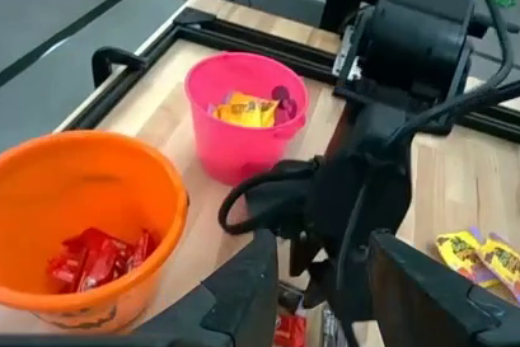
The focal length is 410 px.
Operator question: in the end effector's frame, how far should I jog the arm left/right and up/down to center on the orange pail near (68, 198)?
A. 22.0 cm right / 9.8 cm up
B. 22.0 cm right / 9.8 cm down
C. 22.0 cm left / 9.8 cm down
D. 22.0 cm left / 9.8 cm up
C

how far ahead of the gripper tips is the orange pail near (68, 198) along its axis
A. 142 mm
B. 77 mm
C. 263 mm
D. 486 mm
C

